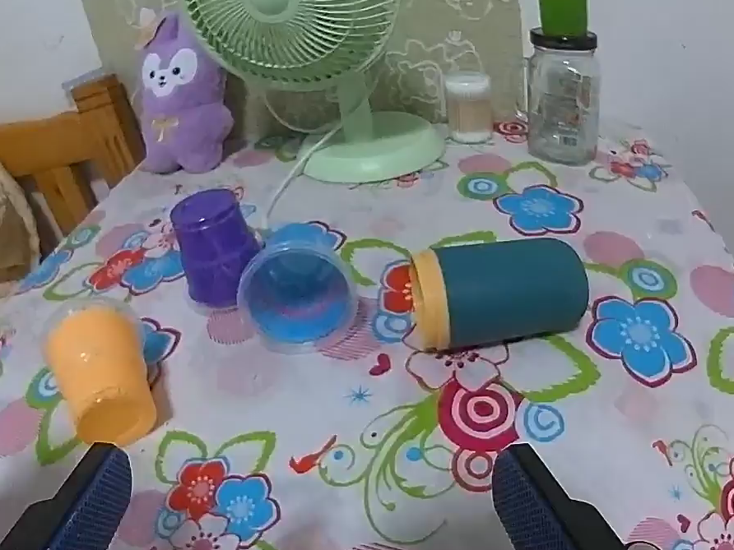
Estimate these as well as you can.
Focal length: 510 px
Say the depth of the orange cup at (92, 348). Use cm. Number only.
29.6

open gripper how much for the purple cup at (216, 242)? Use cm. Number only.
5.9

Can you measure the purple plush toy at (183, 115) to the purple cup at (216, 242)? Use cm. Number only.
32.0

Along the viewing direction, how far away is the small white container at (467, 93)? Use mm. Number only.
518

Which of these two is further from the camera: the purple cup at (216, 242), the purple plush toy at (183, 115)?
purple plush toy

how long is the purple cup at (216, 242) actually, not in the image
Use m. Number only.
0.091

